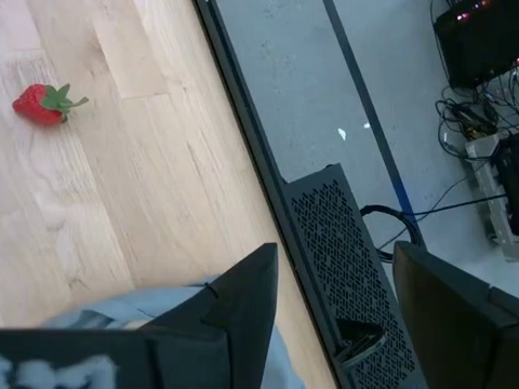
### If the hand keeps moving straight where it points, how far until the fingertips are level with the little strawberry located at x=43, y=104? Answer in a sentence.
To be level with the little strawberry located at x=43, y=104, the gripper must still advance 200 mm.

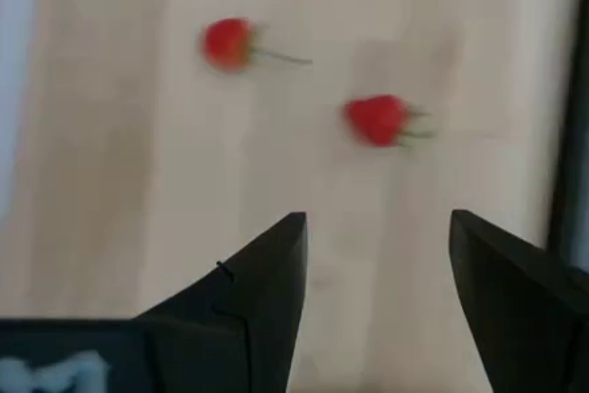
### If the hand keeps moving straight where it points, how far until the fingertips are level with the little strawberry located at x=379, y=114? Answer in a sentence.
To be level with the little strawberry located at x=379, y=114, the gripper must still advance 143 mm.

